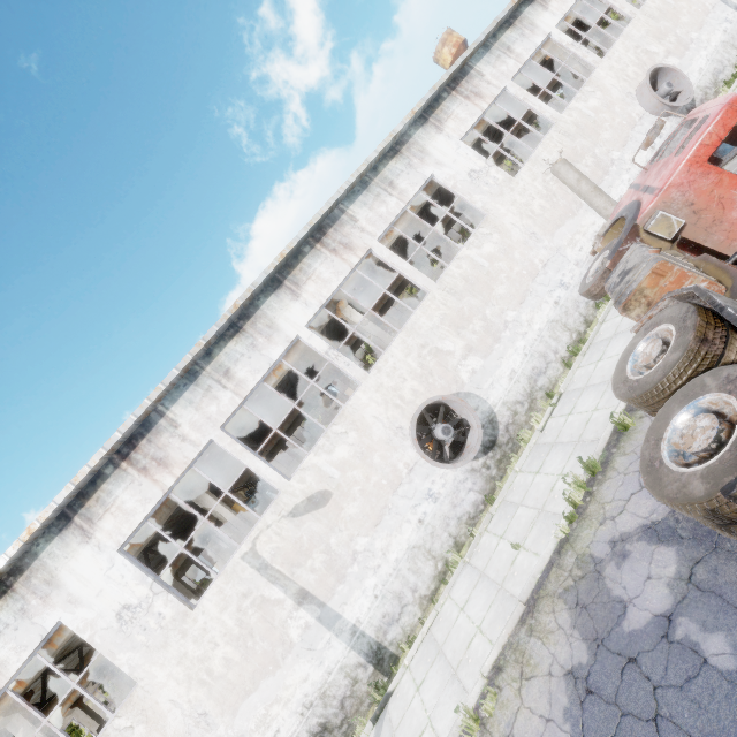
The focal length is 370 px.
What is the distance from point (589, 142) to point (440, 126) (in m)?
6.34

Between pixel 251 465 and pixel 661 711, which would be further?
pixel 251 465

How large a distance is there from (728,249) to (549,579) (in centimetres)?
683

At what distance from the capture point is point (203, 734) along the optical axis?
368 inches

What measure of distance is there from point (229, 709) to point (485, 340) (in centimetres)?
1281

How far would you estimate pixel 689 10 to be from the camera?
1788 cm

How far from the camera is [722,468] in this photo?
2609mm

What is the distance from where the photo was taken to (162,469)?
10617 millimetres

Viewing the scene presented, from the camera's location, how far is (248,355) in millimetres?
11641

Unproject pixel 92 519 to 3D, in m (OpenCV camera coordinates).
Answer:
(-7.58, 4.16, 10.12)

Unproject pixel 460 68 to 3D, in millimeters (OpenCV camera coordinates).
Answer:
(3773, -12364, 15188)

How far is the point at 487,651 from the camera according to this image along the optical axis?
7473 mm

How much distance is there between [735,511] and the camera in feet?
8.39

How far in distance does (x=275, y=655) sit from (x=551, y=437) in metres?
9.72

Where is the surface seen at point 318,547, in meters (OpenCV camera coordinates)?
(-1.44, 5.16, 10.62)

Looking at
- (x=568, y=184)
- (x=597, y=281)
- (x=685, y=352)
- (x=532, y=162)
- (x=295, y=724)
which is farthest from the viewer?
(x=532, y=162)

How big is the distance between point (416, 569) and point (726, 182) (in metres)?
11.1

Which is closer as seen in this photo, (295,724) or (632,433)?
(632,433)

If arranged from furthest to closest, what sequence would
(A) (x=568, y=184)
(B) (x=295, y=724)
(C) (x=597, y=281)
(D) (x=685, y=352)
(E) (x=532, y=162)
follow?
(E) (x=532, y=162), (B) (x=295, y=724), (A) (x=568, y=184), (C) (x=597, y=281), (D) (x=685, y=352)

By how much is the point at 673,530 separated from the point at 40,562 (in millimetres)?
14237

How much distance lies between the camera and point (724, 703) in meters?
3.95

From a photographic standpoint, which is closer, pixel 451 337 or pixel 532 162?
pixel 451 337

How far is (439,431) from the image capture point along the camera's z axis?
1112cm
